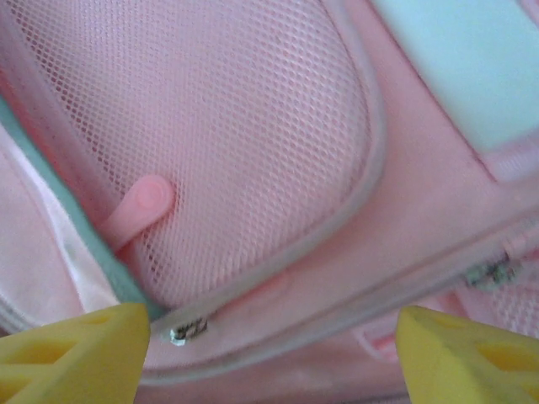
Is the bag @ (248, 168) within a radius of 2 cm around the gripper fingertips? No
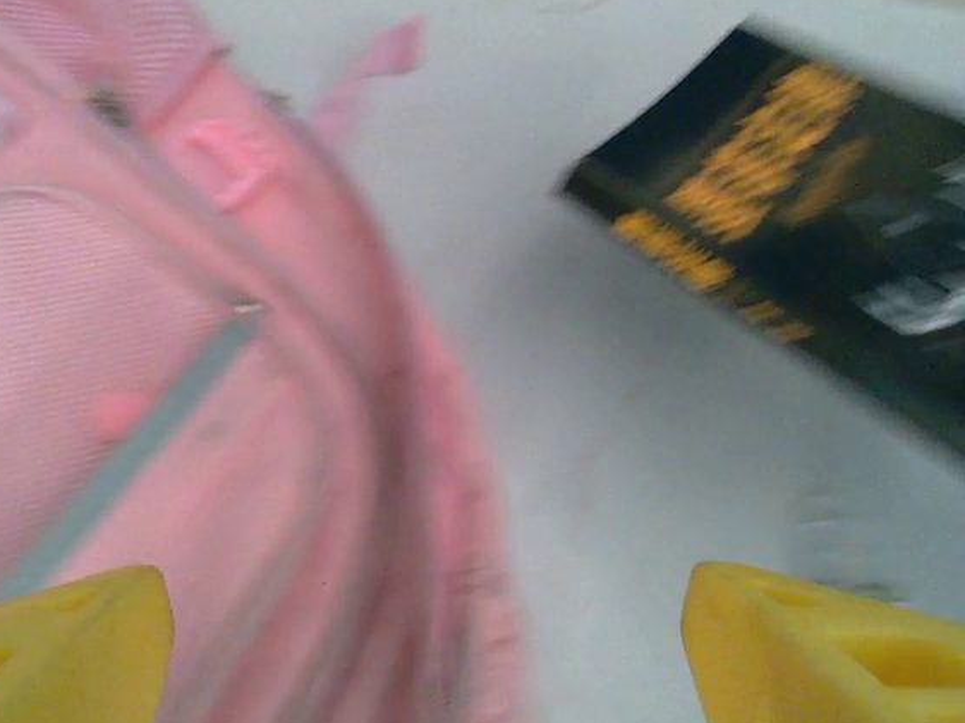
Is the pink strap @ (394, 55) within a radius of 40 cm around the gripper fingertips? Yes
